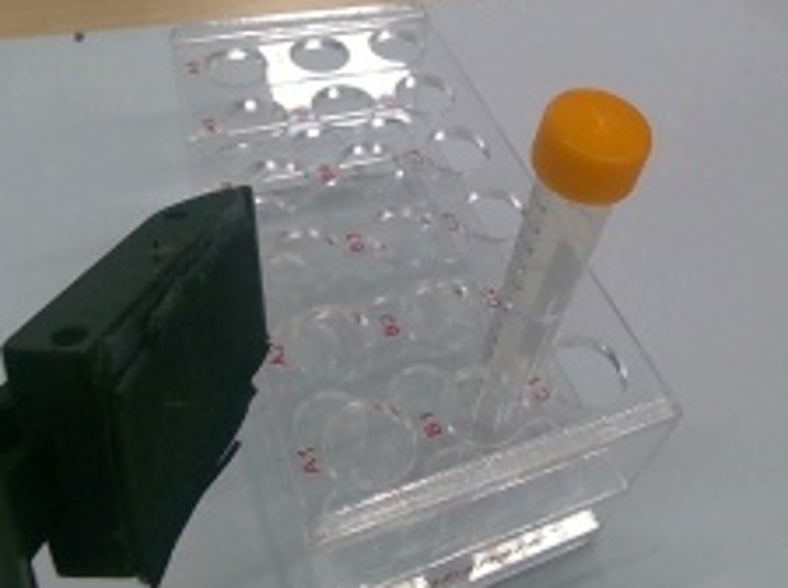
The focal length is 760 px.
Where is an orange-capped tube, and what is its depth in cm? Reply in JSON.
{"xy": [593, 141], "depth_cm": 13.6}
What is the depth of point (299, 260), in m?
0.173
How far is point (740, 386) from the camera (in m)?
0.251
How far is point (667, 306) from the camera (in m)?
0.270
